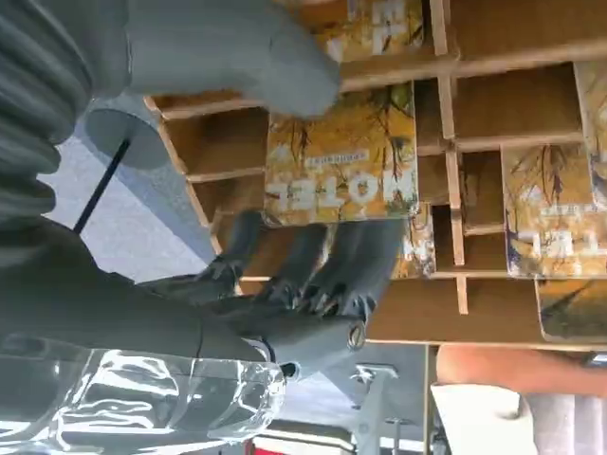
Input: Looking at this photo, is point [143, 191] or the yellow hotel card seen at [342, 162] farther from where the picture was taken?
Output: point [143, 191]
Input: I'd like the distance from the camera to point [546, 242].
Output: about 12.7 centimetres
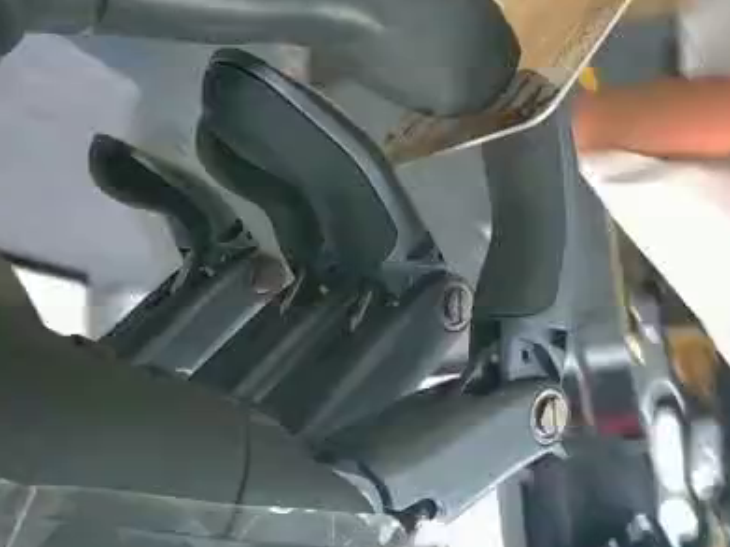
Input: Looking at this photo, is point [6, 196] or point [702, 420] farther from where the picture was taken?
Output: point [6, 196]
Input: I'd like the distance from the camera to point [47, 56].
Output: about 205.0 centimetres
